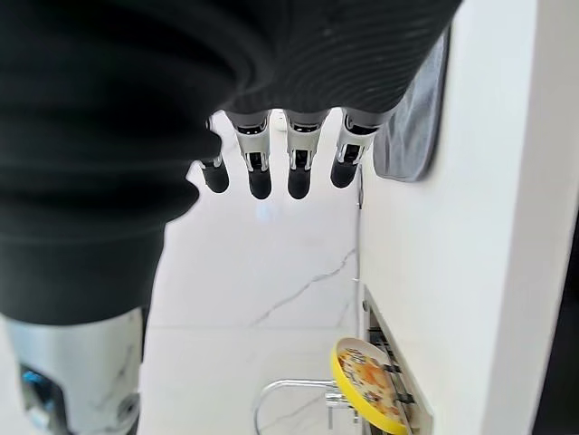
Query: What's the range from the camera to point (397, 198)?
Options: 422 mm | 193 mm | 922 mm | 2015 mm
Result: 422 mm
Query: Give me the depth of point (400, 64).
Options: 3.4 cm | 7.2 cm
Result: 7.2 cm
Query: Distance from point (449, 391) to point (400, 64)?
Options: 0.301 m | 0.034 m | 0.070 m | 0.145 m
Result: 0.301 m
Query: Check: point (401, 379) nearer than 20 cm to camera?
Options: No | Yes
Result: No
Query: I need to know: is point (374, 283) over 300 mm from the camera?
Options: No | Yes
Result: Yes
